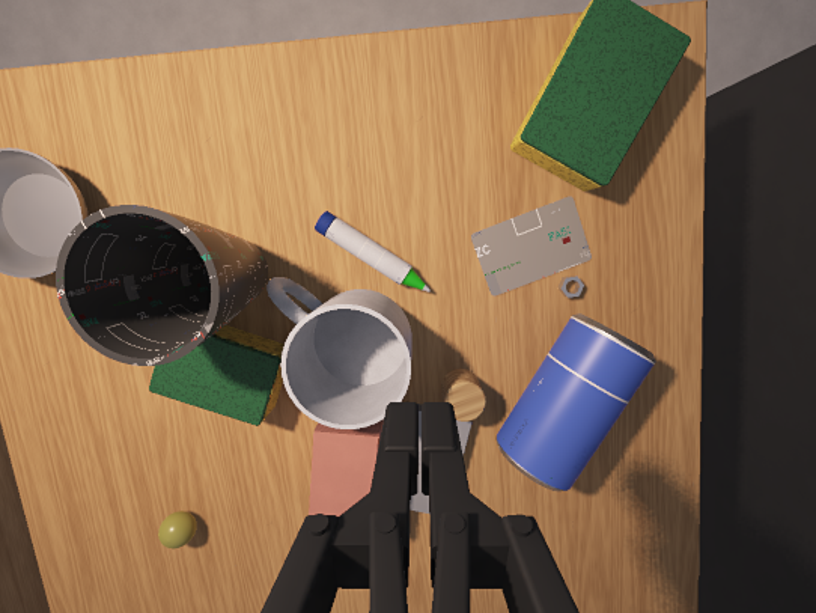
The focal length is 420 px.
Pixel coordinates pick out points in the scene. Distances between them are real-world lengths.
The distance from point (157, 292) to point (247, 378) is 0.086 meters.
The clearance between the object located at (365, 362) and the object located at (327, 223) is 0.014 meters.
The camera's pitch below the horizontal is 81°.
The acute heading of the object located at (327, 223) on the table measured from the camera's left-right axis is 33°.
